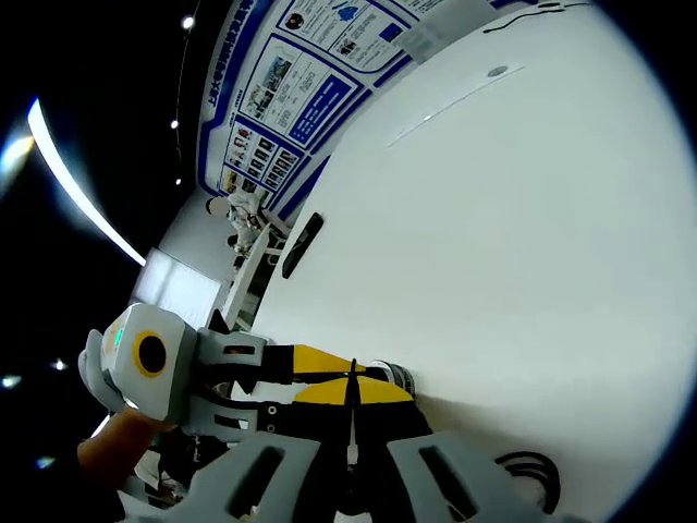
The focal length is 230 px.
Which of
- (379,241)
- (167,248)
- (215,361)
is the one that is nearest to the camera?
(215,361)

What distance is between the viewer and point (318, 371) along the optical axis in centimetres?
13.2

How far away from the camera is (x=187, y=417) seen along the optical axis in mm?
104

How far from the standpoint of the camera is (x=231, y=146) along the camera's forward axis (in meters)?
2.522

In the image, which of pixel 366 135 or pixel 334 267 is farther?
pixel 366 135

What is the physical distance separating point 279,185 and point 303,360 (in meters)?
3.399

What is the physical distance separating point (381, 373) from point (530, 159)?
18.9cm

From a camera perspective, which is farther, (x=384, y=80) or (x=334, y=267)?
(x=384, y=80)

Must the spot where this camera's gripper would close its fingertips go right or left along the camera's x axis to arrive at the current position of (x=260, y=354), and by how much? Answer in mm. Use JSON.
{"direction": "left", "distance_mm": 66}

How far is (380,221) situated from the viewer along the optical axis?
0.890 ft

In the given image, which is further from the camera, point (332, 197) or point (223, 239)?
point (223, 239)

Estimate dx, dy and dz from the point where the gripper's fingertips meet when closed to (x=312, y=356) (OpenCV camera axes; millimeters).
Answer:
(-30, -7, 12)

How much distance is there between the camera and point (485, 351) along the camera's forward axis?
10.4cm

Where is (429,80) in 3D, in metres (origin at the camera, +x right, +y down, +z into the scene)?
(0.190, -0.471, 0.403)

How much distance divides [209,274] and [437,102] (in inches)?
163.29

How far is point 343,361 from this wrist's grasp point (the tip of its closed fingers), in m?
0.016

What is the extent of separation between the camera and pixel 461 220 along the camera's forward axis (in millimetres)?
163

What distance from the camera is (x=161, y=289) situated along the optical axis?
2.941m

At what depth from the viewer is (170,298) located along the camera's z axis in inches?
118.06

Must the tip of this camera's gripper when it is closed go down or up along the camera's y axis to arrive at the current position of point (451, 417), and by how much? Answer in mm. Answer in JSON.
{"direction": "down", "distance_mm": 19}

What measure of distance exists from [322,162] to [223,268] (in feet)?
8.281

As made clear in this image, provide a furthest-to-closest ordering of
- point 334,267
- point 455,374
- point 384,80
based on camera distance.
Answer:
point 384,80, point 334,267, point 455,374

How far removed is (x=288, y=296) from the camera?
0.437m

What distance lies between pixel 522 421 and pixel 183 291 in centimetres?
429.4

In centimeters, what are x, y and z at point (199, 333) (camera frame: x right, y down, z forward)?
(-12.0, 5.0, 14.7)

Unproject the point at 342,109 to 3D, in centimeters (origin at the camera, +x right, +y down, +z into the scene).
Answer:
(-10.3, -158.2, 187.2)

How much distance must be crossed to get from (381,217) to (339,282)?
0.314 ft
